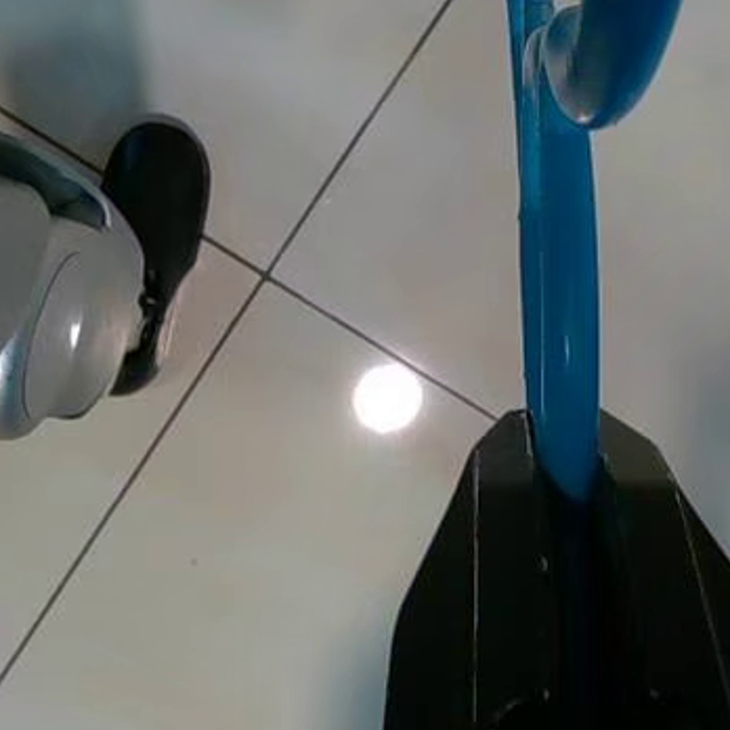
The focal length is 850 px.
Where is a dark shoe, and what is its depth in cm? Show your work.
Position in the image: (158, 177)
Endpoints: (156, 120), (156, 372)
Size in the image = 372 − 120 = 252 px
Actual size ≈ 17.9 cm
Distance = focal length × actual size ÷ size in the image = 850 × 17.9 ÷ 252 = 60.4 cm
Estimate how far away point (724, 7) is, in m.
0.62
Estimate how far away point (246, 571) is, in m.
0.67
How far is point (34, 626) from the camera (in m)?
0.65
